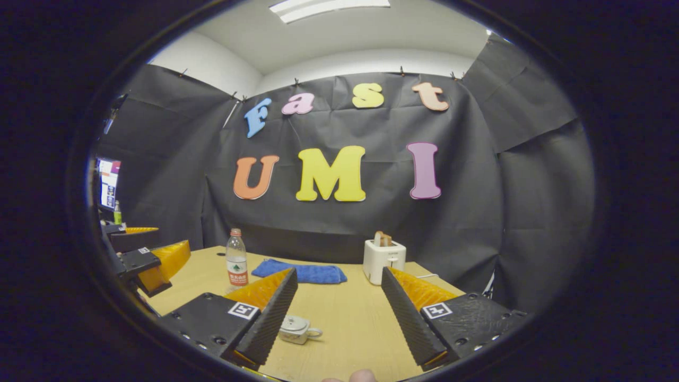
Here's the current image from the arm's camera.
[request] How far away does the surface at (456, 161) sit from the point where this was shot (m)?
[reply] 0.676m
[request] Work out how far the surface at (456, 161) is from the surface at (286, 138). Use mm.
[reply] 963mm
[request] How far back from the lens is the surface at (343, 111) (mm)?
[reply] 917mm
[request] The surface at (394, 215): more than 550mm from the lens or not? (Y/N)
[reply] Y
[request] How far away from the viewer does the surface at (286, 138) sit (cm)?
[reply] 94.1cm
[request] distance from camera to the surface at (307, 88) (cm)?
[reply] 105.0cm
